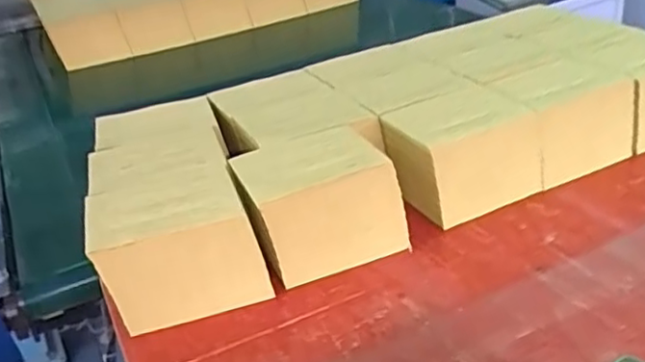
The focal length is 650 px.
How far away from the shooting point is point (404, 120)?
2.695 ft

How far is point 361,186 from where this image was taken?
0.711 m

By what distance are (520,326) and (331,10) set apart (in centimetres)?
130.0

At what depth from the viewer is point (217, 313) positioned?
0.706m

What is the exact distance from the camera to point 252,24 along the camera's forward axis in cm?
166.2

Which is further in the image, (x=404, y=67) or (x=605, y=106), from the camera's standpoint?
(x=404, y=67)

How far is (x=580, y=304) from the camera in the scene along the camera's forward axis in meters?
0.656

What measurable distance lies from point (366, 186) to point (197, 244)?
19.4 cm

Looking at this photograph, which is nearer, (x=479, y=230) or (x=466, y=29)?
(x=479, y=230)

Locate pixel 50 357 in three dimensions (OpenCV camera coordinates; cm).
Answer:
(-50.0, 32.5, 118.5)

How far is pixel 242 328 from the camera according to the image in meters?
0.688

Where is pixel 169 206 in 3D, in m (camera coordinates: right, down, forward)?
(-0.162, 0.027, 0.684)

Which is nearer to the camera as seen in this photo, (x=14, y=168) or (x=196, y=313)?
(x=196, y=313)

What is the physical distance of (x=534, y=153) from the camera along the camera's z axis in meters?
0.816

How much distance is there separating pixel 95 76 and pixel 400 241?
1074mm

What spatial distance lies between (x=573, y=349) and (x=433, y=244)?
0.711 ft

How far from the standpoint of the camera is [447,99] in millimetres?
863

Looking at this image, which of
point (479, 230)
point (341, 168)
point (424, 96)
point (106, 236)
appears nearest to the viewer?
point (106, 236)

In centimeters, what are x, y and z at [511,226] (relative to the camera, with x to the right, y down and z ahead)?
(23.3, 5.6, 79.3)

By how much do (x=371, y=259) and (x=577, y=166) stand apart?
0.317 meters

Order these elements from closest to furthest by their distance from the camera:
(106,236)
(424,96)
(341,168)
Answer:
1. (106,236)
2. (341,168)
3. (424,96)

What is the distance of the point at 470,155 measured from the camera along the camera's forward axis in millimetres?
787

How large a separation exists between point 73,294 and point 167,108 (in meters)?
0.289
